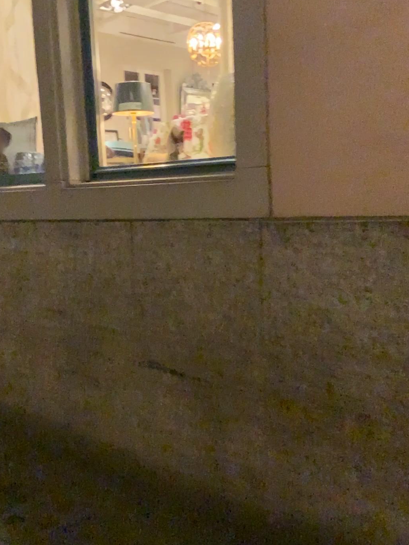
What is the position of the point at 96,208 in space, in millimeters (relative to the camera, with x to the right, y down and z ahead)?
(-450, -269, 2637)

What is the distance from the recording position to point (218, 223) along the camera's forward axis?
2.27 meters

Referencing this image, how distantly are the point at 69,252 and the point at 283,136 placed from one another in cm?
116

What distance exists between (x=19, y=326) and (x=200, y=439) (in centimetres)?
116

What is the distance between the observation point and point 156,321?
2489mm

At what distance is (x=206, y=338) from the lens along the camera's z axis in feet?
7.68

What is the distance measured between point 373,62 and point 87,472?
197 cm

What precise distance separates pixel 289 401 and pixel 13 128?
89.5 inches

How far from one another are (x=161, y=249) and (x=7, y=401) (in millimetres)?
1339

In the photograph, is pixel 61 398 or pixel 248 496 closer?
pixel 248 496

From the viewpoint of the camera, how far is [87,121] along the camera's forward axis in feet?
9.23

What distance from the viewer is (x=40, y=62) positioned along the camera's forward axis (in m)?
2.82

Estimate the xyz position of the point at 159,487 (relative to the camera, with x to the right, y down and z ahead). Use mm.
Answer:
(-183, 868, 2554)

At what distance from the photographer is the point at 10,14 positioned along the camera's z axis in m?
3.53

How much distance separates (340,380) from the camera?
2.01 m

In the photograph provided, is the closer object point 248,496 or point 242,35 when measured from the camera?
point 242,35

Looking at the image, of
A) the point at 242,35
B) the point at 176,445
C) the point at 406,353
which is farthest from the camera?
the point at 176,445

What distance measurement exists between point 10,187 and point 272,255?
63.3 inches

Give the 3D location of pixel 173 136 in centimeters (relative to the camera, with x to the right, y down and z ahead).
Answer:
(-13, -57, 264)

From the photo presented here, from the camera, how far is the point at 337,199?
6.51 ft

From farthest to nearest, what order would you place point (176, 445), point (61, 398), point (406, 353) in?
point (61, 398) → point (176, 445) → point (406, 353)

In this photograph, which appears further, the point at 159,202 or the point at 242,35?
the point at 159,202

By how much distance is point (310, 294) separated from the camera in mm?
2050
